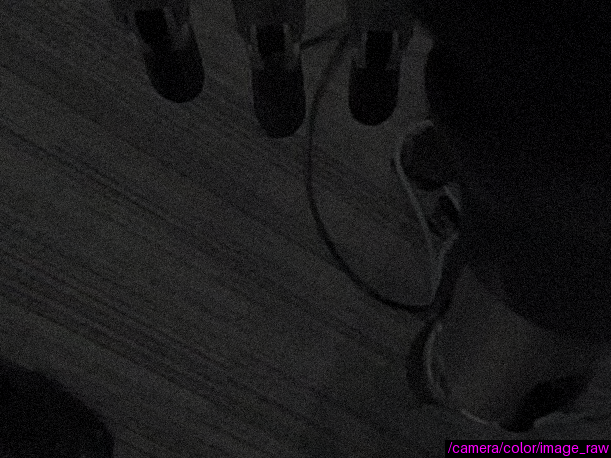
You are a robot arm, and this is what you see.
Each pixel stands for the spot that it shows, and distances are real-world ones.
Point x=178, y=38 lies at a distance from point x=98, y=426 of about 45 centimeters.
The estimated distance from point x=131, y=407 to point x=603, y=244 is 53 centimeters.
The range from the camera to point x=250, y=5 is 14 centimeters.
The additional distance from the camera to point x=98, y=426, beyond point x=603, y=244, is 45 centimeters.
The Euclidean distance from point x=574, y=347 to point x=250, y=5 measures 10 centimeters.
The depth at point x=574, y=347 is 9 centimeters.
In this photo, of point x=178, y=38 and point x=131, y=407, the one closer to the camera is point x=178, y=38.
